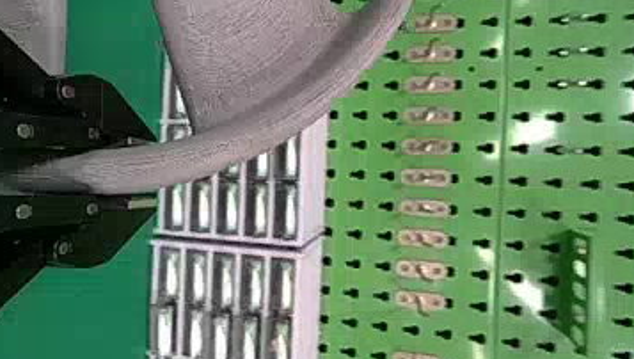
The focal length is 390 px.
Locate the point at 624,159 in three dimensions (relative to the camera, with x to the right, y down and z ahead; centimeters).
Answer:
(43.8, -2.9, 54.8)

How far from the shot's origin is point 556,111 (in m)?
0.566

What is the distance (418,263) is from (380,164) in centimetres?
16.7

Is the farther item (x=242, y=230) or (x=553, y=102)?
(x=553, y=102)

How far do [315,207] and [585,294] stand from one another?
1.273 feet

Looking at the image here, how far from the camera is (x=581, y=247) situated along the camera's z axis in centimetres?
52.6

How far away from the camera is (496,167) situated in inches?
23.04

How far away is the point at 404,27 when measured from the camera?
61.5cm

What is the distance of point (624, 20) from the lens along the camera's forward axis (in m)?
0.549

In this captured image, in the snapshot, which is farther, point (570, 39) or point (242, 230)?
point (570, 39)

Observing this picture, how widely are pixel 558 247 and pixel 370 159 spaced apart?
1.008ft

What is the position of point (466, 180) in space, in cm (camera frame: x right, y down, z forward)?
(22.9, 0.1, 59.4)

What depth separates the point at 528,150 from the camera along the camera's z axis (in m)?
0.576

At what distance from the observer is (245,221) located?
0.512 metres

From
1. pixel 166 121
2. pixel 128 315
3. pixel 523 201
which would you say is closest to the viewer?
pixel 128 315

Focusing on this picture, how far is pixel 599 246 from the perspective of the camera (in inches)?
19.75

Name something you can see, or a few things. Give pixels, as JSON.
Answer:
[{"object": "wheel", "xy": [226, 146]}]

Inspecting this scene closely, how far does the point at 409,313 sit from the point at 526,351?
0.577ft
